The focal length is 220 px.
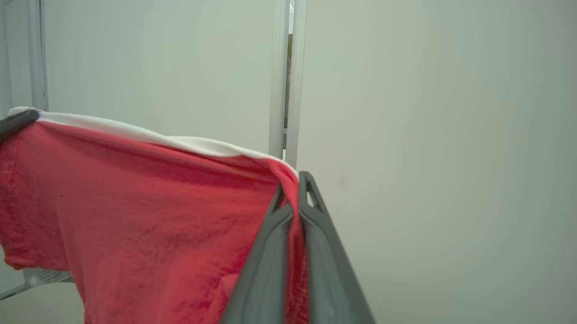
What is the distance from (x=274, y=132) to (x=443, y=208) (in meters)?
0.442

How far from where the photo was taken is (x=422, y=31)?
0.476 meters

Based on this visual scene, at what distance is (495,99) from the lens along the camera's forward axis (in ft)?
1.487

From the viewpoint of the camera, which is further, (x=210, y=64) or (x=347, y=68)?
(x=210, y=64)

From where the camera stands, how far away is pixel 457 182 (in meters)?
0.487

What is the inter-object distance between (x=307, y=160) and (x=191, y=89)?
15.71 inches

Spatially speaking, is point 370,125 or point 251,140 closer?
point 370,125

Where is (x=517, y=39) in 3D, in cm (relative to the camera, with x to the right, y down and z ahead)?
(46.3, -24.8, 42.0)

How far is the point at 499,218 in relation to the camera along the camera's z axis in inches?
18.26

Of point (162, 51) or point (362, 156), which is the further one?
point (162, 51)

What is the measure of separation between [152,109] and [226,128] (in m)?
0.266

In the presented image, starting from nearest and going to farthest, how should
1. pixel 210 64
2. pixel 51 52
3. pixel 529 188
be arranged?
pixel 529 188 → pixel 210 64 → pixel 51 52

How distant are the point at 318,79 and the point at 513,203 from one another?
19.93 inches

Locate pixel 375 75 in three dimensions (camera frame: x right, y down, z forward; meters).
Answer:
(0.200, -0.201, 0.511)

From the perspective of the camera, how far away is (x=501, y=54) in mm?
436

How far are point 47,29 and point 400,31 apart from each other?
1.148 metres

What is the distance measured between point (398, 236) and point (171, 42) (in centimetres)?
81.8

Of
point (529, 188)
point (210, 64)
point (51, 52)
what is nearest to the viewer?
point (529, 188)

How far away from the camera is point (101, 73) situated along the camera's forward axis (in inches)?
28.17

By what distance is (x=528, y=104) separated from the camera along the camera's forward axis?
0.435 meters

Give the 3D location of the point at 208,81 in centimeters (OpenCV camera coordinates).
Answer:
(-22.9, -22.9, 62.9)

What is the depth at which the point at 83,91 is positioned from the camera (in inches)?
29.32

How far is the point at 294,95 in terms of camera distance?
567 millimetres
